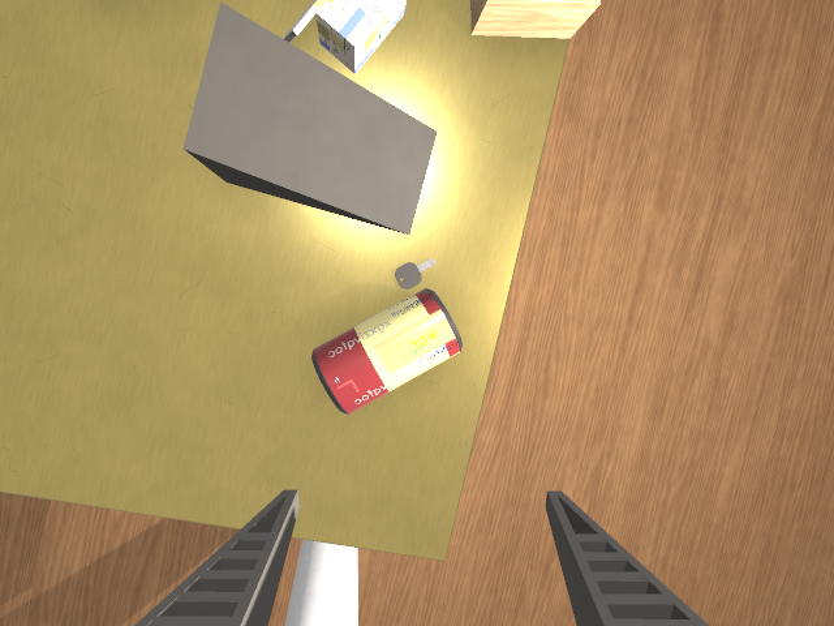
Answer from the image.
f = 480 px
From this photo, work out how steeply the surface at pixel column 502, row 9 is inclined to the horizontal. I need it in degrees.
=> 90 degrees
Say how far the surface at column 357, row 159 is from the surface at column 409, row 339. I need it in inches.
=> 6.3 in
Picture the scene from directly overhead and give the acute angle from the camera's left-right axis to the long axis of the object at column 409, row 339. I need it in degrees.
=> 28 degrees
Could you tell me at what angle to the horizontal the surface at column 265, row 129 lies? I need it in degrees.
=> 33 degrees
